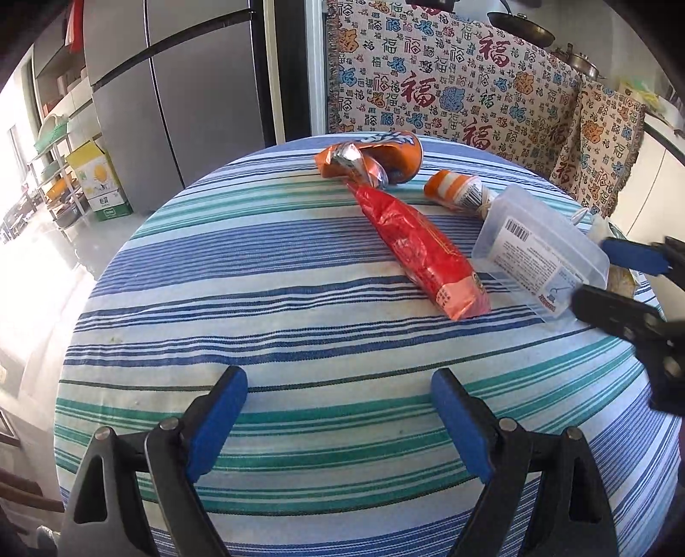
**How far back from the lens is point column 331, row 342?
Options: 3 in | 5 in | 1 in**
5 in

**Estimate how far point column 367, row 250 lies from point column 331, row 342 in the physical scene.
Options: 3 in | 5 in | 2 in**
3 in

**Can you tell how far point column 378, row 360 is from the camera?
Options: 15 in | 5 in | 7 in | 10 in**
5 in

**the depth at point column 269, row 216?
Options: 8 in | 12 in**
8 in

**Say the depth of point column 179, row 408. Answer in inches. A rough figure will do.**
4 in

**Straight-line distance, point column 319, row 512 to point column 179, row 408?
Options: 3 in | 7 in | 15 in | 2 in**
3 in

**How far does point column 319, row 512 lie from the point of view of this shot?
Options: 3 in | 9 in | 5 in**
3 in

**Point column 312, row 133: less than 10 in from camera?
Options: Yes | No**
No

